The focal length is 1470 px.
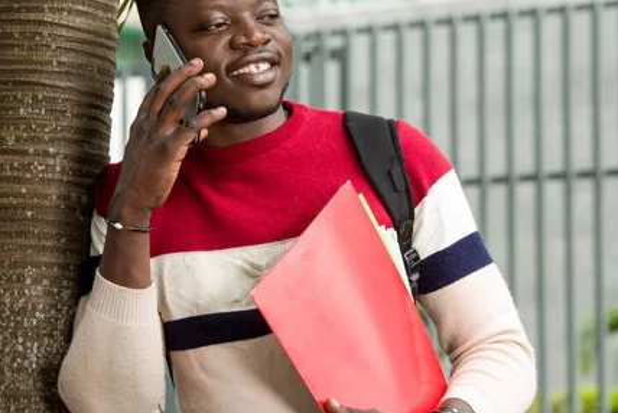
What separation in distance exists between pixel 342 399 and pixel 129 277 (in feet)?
1.17

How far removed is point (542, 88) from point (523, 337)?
12.5ft

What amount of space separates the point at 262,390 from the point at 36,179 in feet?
1.71

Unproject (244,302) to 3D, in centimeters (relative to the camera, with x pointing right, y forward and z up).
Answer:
(-9, 215, -14)

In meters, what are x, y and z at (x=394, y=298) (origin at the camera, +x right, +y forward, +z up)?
(0.12, 2.13, -0.13)

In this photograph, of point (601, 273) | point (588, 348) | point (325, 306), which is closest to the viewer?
point (325, 306)

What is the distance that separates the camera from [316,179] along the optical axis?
2.20 meters

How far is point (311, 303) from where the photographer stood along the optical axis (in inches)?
81.4

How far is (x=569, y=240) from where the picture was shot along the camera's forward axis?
5707mm

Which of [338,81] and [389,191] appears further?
[338,81]

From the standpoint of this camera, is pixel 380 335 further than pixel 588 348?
No

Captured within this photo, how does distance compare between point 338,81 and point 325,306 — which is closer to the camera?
point 325,306

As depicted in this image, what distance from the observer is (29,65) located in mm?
2354

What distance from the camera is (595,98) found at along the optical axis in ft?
19.0

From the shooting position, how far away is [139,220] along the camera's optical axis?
6.90ft

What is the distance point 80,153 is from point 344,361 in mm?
608

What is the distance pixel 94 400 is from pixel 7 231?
13.0 inches

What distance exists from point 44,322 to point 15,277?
86 mm

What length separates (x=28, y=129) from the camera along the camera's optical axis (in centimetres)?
234

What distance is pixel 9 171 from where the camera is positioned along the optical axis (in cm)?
234

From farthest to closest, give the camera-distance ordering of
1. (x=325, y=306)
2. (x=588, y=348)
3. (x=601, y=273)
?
(x=588, y=348) → (x=601, y=273) → (x=325, y=306)

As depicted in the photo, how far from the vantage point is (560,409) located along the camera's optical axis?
616 inches

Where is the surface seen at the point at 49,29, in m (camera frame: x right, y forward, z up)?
(-0.42, 2.37, 0.29)
